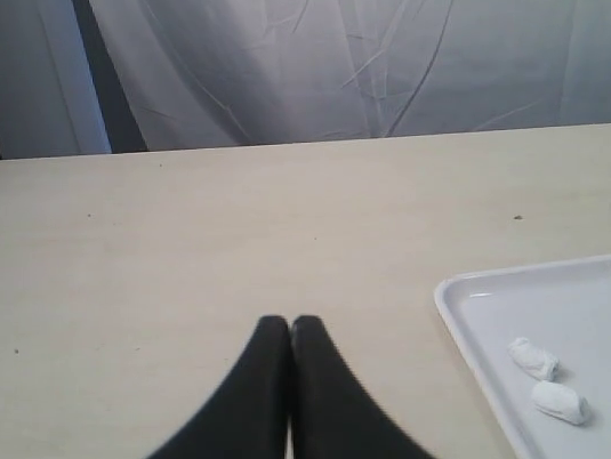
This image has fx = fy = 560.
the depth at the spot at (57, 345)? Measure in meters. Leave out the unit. 0.39
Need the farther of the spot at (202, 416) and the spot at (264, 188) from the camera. spot at (264, 188)
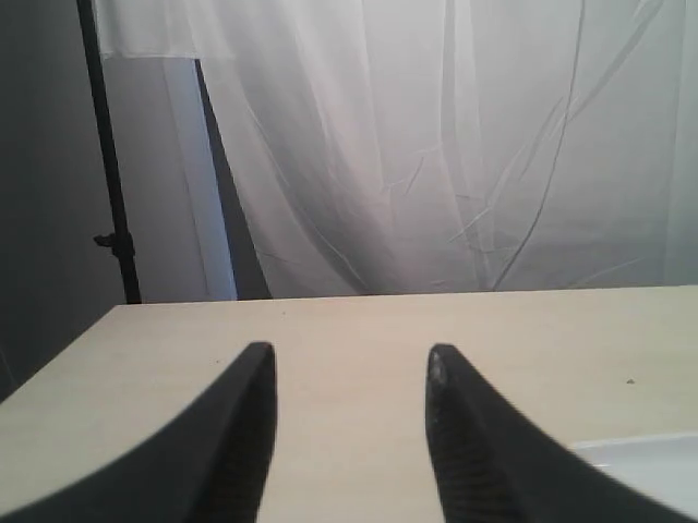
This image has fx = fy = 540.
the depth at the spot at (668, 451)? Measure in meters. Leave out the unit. 0.40
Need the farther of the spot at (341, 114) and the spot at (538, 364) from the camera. spot at (341, 114)
